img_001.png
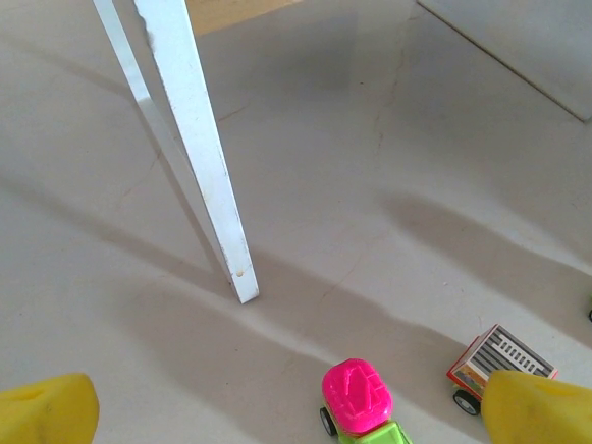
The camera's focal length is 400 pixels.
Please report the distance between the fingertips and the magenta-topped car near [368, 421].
8.4 cm.
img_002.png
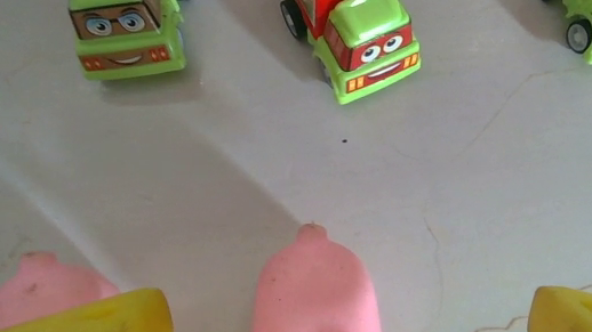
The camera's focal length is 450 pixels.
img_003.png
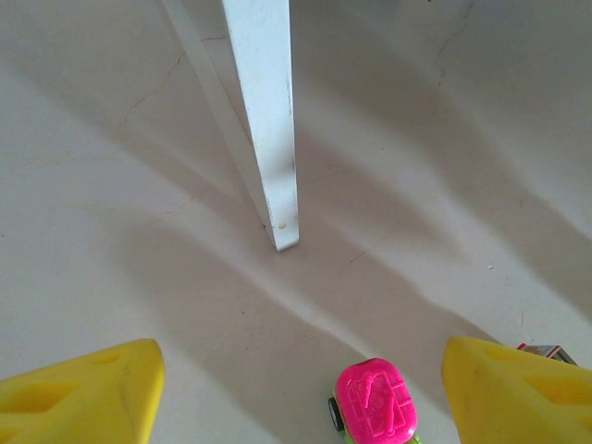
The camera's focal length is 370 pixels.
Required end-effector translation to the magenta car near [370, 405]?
2.4 cm to the right; 4.1 cm down; 1.7 cm forward.
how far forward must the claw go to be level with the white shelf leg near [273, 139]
2.5 cm.
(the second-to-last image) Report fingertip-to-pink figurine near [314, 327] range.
1.0 cm.
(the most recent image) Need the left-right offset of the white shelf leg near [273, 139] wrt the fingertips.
0.8 cm to the left.
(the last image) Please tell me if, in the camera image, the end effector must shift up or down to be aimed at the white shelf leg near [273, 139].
Up.
